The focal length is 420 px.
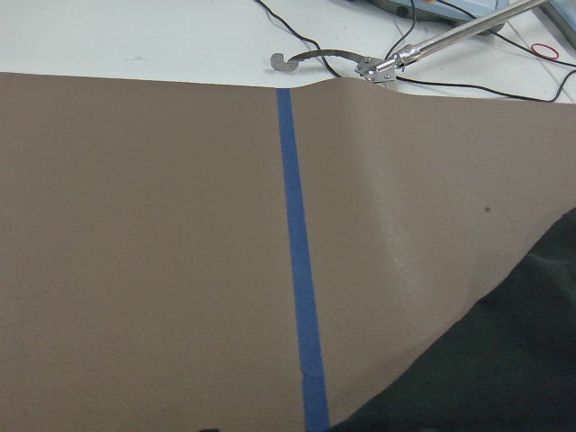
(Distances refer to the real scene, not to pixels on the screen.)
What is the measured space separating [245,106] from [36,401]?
0.698ft

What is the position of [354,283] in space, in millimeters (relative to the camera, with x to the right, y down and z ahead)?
(34, 33, 216)

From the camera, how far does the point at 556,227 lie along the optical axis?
25.0cm

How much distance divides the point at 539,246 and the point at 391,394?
0.442 feet

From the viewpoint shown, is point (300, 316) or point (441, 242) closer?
point (300, 316)

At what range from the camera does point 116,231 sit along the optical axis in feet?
0.722

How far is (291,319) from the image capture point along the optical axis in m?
0.199

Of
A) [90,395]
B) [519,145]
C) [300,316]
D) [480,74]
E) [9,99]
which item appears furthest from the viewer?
[480,74]

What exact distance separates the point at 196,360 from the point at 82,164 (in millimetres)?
140

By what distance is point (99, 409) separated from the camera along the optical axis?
0.166 metres

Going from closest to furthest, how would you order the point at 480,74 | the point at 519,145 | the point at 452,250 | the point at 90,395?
1. the point at 90,395
2. the point at 452,250
3. the point at 519,145
4. the point at 480,74

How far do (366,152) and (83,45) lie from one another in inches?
16.09

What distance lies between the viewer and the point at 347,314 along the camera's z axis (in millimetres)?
204

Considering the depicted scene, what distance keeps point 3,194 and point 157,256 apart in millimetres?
95

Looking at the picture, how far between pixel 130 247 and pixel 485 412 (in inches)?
7.20

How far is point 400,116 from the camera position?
0.308 m

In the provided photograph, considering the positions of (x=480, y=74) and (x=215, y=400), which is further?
(x=480, y=74)

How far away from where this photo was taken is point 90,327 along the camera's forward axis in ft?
0.613

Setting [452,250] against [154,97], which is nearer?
[452,250]

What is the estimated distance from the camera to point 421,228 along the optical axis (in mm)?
244

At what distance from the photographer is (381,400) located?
0.176 meters

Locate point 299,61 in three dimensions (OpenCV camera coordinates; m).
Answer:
(0.013, -0.191, 0.509)

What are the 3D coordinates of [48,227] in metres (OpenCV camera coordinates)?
(-0.125, 0.005, 0.217)
